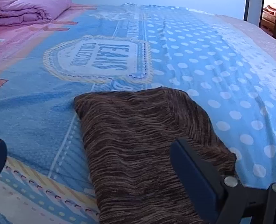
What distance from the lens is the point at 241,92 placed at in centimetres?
46.1

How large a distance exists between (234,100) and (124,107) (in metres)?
0.29

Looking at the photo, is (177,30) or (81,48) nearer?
(81,48)

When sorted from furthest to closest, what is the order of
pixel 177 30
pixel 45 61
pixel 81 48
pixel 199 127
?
pixel 177 30 > pixel 81 48 > pixel 45 61 > pixel 199 127

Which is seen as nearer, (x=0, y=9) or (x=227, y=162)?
(x=227, y=162)

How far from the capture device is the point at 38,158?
0.24 meters

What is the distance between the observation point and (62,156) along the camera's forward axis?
25.9 cm

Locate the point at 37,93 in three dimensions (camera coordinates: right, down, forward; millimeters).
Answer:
(-202, -34, 360)

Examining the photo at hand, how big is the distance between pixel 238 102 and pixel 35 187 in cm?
44.0

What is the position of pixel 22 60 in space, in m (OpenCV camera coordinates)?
(-0.331, -0.146, 0.480)

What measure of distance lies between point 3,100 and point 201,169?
38.1 cm

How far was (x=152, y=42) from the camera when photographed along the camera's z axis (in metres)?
0.67

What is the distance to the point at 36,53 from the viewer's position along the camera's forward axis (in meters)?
0.53

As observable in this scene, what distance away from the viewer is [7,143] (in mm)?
248

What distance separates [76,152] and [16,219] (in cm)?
12.9

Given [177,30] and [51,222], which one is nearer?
[51,222]

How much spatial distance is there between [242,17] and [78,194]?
2.80 meters

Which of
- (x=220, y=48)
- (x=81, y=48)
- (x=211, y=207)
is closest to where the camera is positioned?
(x=211, y=207)

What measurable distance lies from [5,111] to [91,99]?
172mm

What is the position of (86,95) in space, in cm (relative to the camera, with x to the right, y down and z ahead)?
(-8.7, -2.7, 32.3)

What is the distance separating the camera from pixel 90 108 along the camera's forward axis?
289mm

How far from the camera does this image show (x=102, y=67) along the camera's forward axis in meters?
0.50

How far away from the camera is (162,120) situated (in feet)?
1.02
